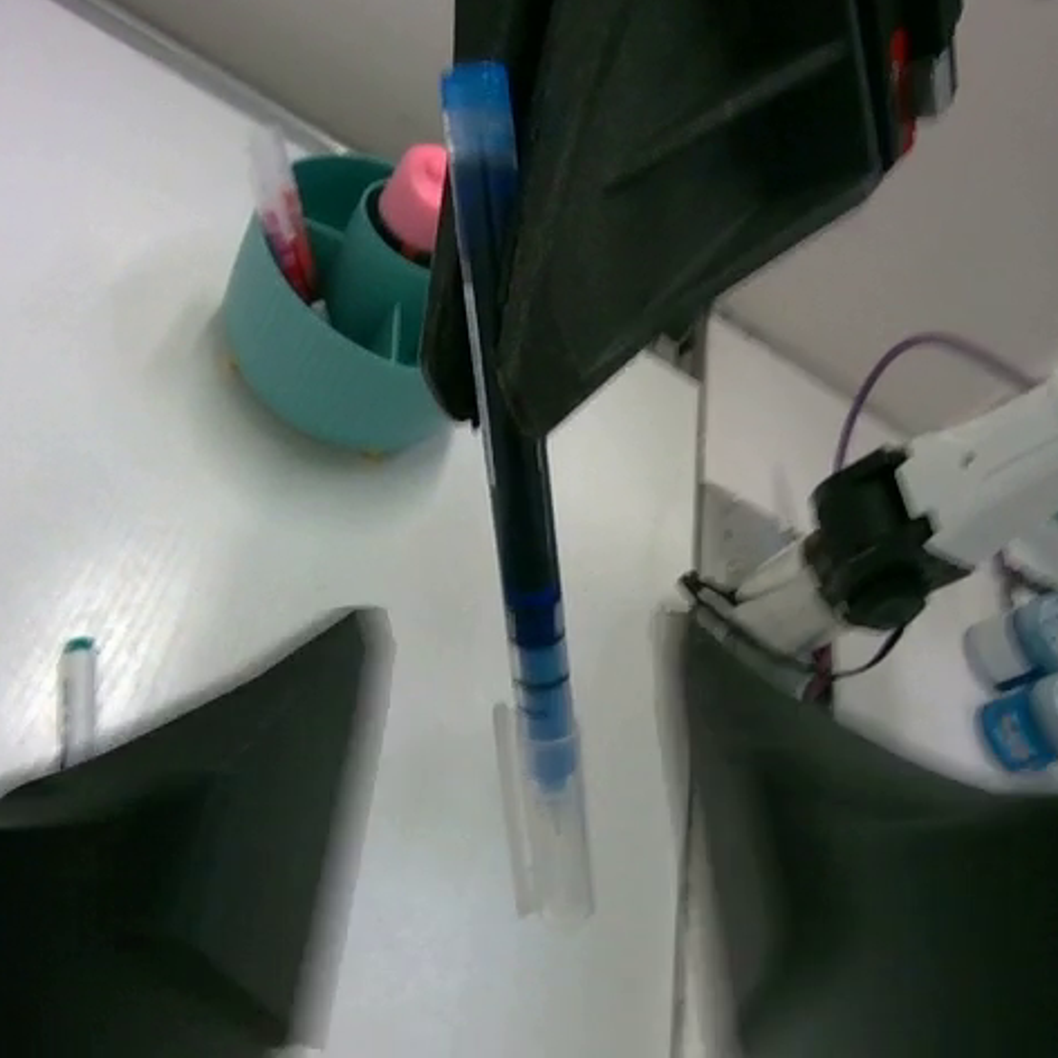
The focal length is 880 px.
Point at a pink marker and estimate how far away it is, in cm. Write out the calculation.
Location: (413, 193)
Edge pixels: (401, 254), (420, 143)
Apparent size = √((420 - 401)² + (254 - 143)²) = 113 px
Actual size ≈ 5.2 cm
Depth = focal length × actual size / apparent size = 880 × 5.2 / 113 = 40.5 cm
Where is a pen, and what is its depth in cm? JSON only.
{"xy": [279, 196], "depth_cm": 41.1}
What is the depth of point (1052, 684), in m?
0.660
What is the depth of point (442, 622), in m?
0.477
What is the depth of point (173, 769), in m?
0.080
